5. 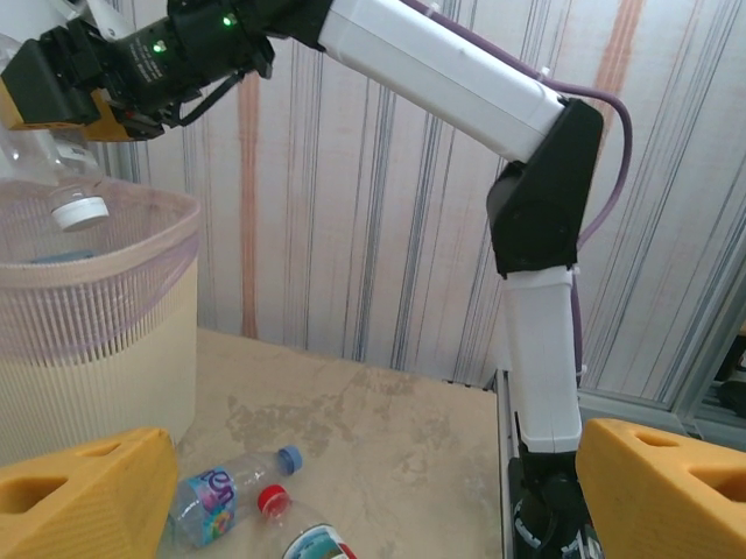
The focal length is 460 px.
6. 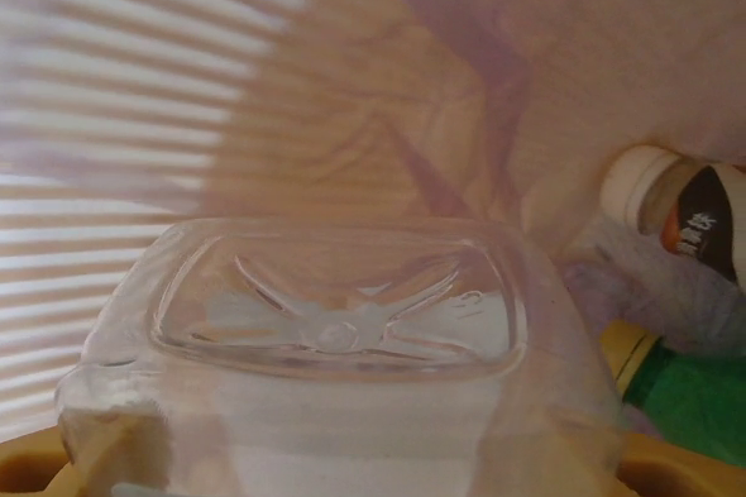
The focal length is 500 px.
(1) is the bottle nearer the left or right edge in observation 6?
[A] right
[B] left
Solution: A
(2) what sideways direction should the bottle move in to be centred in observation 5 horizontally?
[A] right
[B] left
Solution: A
